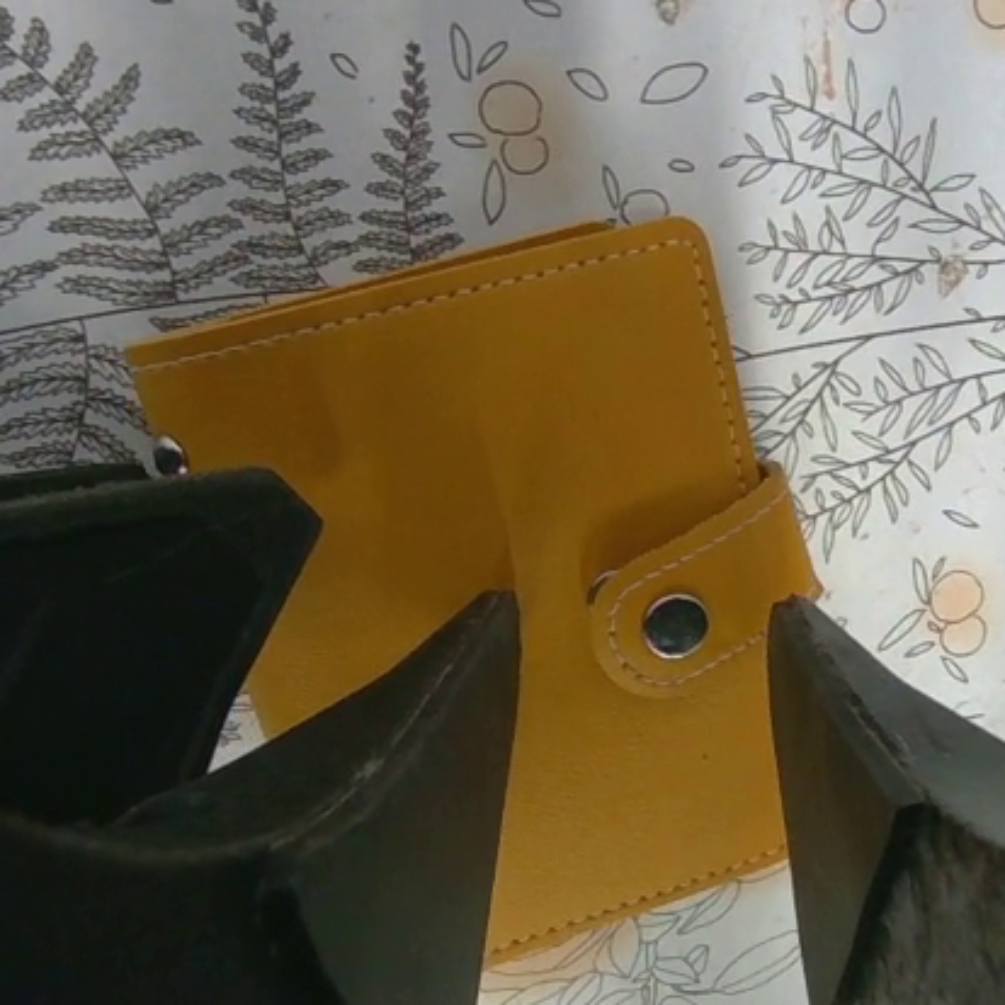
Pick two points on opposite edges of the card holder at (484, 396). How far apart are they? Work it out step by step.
True size ≈ 10.2 cm
Opposite edges: (409, 273), (620, 914)
Apparent size = sqrt((620 - 409)^2 + (914 - 273)^2) = 675 px
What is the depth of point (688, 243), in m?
0.147
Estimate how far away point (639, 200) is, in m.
0.158
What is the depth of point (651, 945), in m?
0.187
